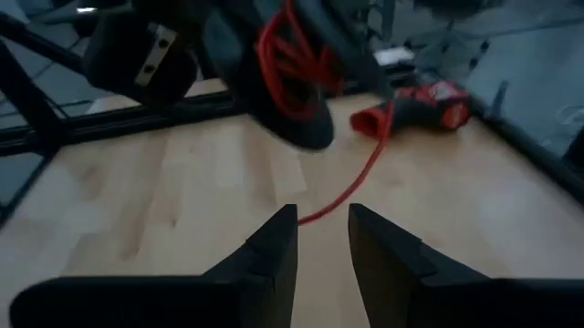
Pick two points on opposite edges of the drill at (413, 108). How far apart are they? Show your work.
Physical size ≈ 16.7 cm
Opposite edges: (352, 115), (467, 103)
Apparent size = √((467 - 352)² + (115 - 103)²) = 116 px
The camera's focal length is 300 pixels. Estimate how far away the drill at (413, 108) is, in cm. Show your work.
Distance = focal length · physical size / apparent size = 300 · 16.7 / 116 = 43.2 cm
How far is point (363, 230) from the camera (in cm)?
8.2
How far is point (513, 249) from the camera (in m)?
0.307
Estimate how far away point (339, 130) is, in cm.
49.1
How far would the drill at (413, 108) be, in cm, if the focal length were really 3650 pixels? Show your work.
Distance = focal length · physical size / apparent size = 3650 · 16.7 / 116 = 525.5 cm
